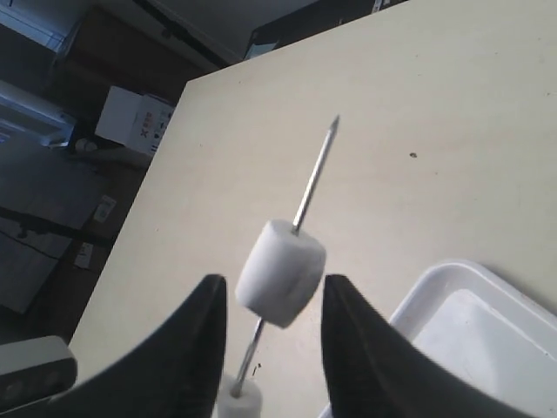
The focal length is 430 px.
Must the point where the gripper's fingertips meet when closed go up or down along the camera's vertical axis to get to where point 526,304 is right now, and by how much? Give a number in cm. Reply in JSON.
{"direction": "down", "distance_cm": 3.1}

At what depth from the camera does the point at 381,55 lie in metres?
0.45

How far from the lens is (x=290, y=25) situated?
1074mm

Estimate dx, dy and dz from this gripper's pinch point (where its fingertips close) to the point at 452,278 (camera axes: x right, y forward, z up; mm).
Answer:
(116, 165, -26)

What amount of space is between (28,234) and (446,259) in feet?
5.05

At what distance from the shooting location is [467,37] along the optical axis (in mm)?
366

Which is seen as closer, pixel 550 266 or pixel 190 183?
pixel 550 266

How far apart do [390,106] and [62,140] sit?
7.330ft

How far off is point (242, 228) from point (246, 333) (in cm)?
13.0

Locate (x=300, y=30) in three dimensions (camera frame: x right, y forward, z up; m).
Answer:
(0.055, 1.021, 0.382)

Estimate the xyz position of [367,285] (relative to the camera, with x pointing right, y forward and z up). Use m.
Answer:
(0.072, 0.342, -0.075)

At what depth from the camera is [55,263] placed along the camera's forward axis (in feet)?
5.62

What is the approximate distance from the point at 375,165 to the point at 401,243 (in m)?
0.08

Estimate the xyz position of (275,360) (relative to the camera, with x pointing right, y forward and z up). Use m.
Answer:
(-0.002, 0.389, -0.153)

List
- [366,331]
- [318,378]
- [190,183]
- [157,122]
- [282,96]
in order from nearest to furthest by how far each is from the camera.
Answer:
[366,331]
[318,378]
[282,96]
[190,183]
[157,122]

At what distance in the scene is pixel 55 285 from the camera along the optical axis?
1.71m

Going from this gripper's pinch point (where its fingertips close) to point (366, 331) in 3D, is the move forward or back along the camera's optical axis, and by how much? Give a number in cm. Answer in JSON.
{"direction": "back", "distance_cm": 3.3}

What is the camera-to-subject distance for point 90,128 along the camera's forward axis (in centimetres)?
194.6

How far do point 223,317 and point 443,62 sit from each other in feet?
1.13

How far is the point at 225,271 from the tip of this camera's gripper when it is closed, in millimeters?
400

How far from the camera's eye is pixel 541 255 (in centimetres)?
25.5

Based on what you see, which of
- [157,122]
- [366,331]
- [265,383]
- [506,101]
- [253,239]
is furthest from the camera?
[157,122]

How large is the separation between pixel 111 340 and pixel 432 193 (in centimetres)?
57.5

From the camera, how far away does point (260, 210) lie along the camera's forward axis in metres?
0.51

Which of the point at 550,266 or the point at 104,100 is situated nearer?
the point at 550,266

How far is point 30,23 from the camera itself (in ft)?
6.70
